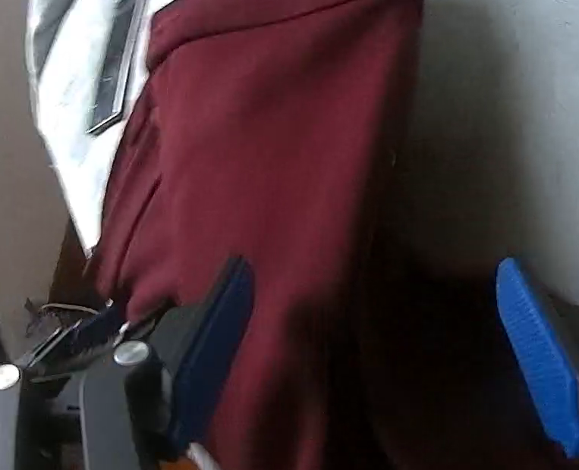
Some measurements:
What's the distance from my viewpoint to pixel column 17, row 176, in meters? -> 1.259 m
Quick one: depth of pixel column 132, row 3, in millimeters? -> 460 mm
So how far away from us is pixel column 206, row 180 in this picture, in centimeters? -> 20.1 cm
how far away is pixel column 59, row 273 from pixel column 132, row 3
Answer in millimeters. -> 1251 mm
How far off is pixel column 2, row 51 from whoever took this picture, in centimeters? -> 100.7 cm
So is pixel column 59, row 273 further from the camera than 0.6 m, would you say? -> yes
